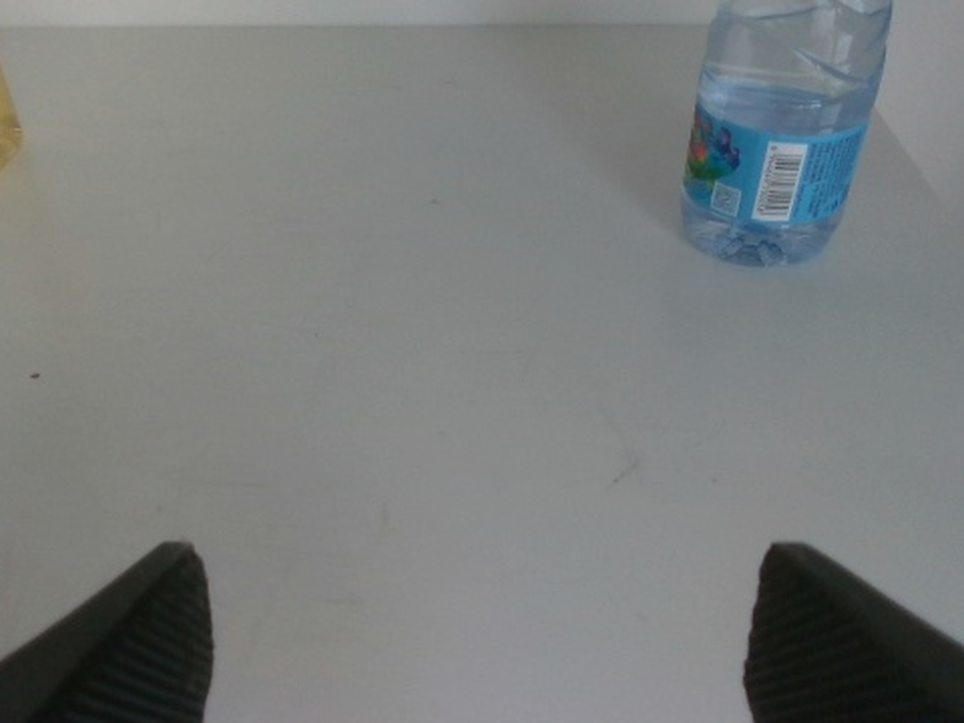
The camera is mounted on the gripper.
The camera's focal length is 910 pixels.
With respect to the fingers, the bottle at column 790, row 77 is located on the right.
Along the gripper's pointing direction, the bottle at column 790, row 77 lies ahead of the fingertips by 23.6 cm.
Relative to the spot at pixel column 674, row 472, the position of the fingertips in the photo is lower.
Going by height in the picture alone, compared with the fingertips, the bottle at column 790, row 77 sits higher.
